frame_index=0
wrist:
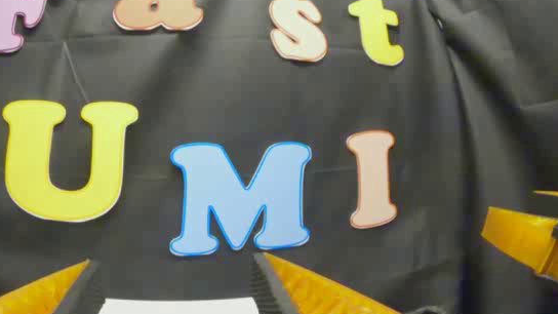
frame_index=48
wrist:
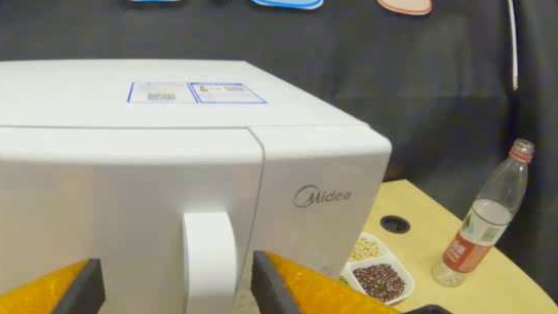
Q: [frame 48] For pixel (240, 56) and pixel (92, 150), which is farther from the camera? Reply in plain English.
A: Checking pixel (240, 56) against pixel (92, 150), the farther from the camera turns out to be pixel (240, 56).
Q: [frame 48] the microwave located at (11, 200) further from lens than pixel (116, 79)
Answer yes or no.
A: No.
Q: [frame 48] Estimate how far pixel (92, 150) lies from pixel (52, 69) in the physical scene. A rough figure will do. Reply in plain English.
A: From pixel (52, 69) to pixel (92, 150) it is 214 millimetres.
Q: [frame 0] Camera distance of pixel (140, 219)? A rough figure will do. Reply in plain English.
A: The depth of pixel (140, 219) is 711 millimetres.
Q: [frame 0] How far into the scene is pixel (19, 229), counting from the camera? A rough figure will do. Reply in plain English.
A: The distance between the lens and pixel (19, 229) is 570 millimetres.
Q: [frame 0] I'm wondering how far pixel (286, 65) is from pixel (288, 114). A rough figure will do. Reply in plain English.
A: Measured point to point, pixel (288, 114) and pixel (286, 65) are 171 millimetres apart.
